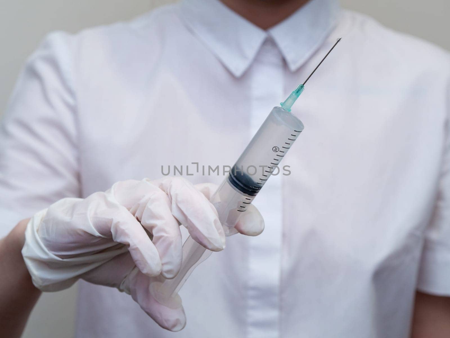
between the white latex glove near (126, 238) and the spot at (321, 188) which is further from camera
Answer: spot at (321, 188)
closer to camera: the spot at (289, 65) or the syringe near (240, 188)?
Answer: syringe near (240, 188)
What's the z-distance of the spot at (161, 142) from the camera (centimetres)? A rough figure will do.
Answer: 53
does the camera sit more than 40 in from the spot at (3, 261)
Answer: No
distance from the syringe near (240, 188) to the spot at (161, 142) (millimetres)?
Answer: 131
